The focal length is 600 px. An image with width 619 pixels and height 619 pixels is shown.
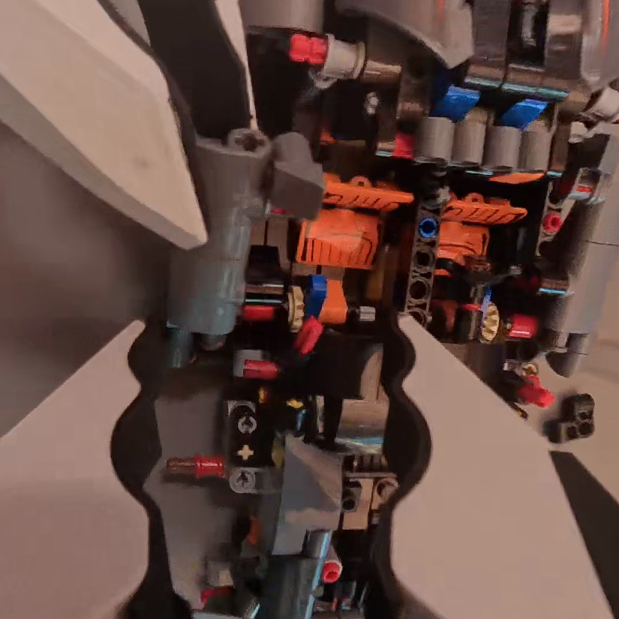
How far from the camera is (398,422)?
0.10 m

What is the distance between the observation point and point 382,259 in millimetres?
154

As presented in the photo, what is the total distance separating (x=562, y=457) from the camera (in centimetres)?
9.1

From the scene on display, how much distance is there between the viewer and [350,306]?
15.2 cm

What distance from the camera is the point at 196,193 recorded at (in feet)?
0.35

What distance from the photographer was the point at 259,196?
0.11 meters

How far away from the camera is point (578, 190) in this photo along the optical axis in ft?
0.52
